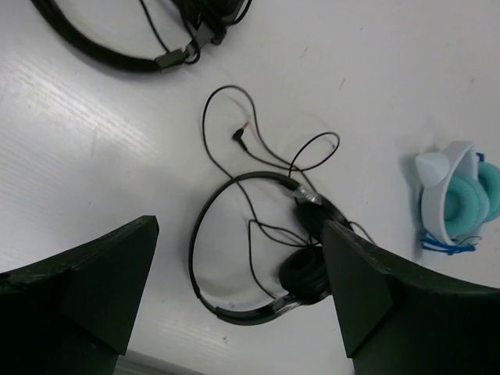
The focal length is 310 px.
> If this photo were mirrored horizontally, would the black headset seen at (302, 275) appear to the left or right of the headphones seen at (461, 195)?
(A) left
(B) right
(B)
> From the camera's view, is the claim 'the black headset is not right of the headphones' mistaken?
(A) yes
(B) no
(B)
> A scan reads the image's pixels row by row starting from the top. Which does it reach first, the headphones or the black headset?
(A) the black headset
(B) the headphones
(B)
